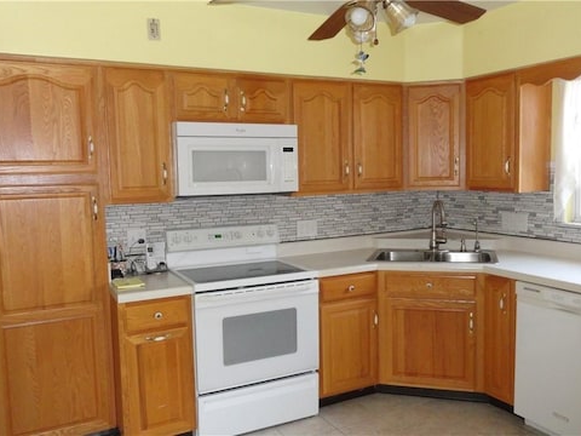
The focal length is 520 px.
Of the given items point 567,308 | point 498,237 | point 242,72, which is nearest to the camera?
point 567,308

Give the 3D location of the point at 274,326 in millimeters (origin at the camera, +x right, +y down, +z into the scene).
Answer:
(-91, 613, 2933)

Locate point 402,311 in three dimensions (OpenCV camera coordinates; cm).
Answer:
(71, 59, 324)

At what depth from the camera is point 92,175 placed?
2.75 metres

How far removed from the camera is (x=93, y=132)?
273 cm

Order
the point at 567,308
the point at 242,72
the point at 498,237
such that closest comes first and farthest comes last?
the point at 567,308 → the point at 242,72 → the point at 498,237

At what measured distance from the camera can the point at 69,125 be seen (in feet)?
8.80

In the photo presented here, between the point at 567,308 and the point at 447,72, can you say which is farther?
the point at 447,72

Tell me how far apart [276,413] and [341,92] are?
2024 millimetres

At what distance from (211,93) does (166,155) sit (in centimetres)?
44

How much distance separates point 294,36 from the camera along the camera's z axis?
318 centimetres

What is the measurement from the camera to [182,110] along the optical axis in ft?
9.58

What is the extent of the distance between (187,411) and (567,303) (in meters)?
2.04

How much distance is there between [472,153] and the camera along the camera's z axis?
3448mm

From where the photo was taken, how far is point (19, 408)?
8.75 feet

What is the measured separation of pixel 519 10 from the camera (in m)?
3.04

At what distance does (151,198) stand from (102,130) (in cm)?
44

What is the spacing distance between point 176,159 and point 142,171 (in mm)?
194

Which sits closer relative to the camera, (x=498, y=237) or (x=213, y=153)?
(x=213, y=153)

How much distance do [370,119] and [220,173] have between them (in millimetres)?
1138

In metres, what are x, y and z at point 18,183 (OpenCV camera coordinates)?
(-1.35, -0.17, 2.60)

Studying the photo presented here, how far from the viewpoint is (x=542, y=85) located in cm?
304
